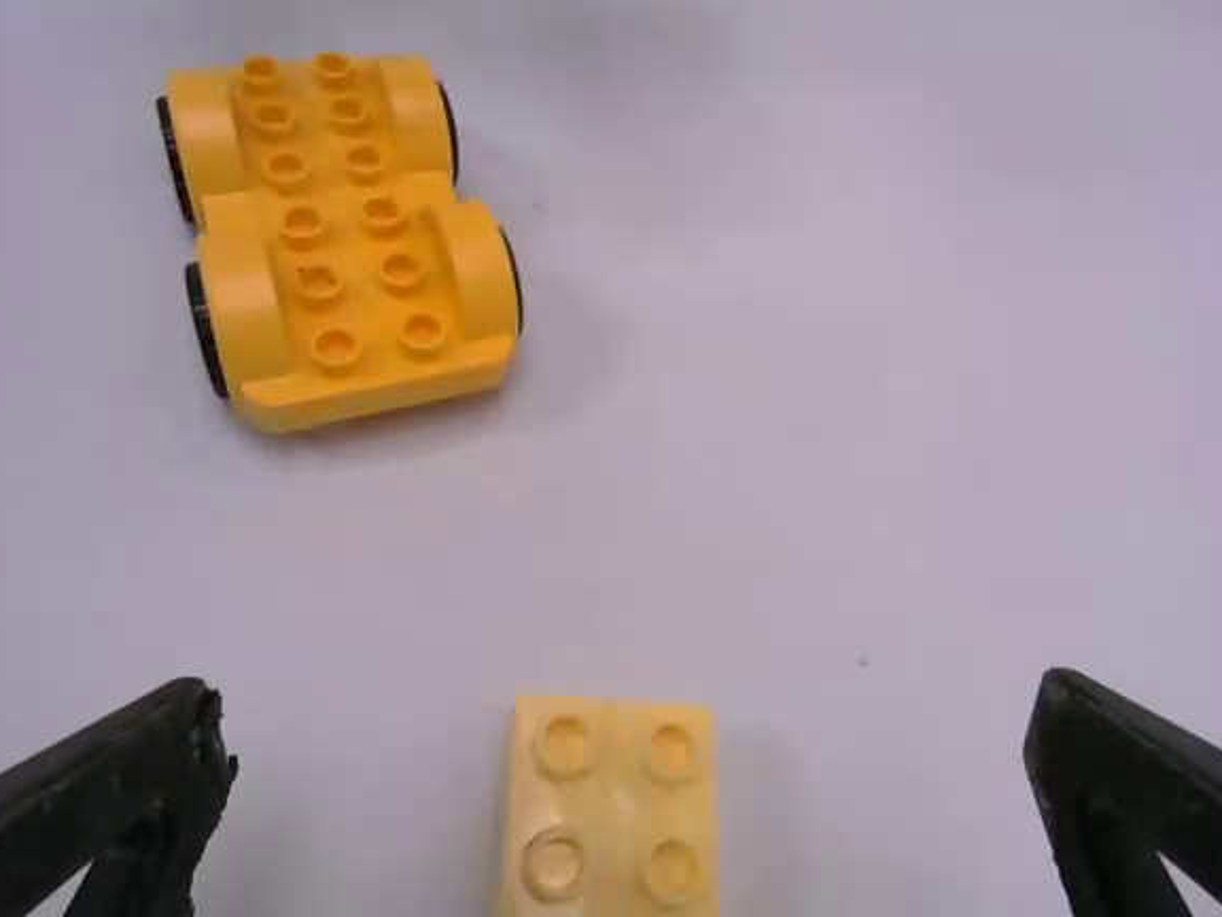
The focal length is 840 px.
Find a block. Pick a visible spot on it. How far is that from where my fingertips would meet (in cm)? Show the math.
Where the fingertips would meet: at (626, 722), depth ~ 9.5 cm
Block: at (609, 816), depth ~ 12.2 cm
Ahead = object depth - fingertip depth = 12.2 - 9.5 = 2.7 cm
Right of the fingertips ~ -0.2 cm
Down from the fingertips ~ 2.4 cm
Straight-line distance = sqrt(ahead**2 + right**2 + down**2) = sqrt(2.7**2 + (-0.2)**2 + 2.4**2) = 3.6 cm
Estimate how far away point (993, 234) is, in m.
0.25
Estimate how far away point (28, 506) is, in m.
0.15
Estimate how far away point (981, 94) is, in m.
0.29
